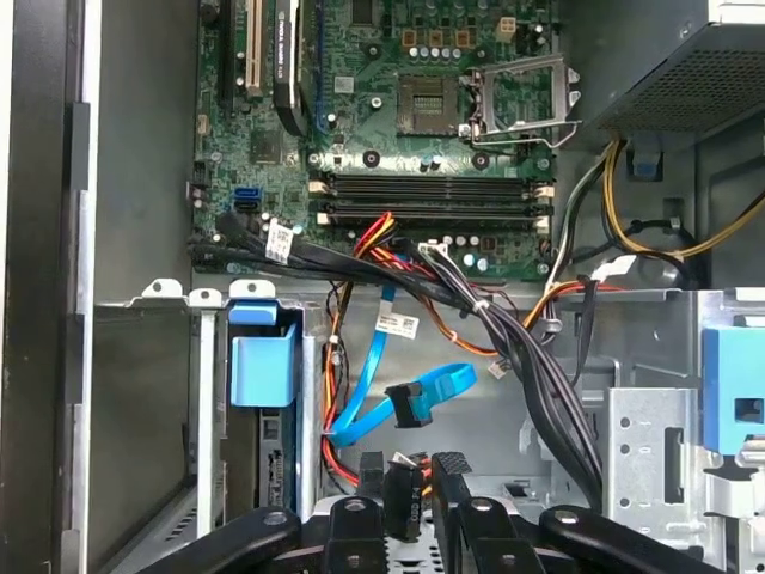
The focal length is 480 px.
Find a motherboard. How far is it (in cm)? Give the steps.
Pixel: (338, 104)
Opposite edges: (196, 134), (539, 140)
Apparent size = sqrt((539 - 196)**2 + (140 - 134)**2) = 343 px
True size ~ 22.9 cm
Distance = focal length * true size / apparent size = 480 * 22.9 / 343 = 32.0 cm
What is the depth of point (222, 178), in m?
0.32
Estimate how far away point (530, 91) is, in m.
0.33
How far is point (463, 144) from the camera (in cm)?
32.5
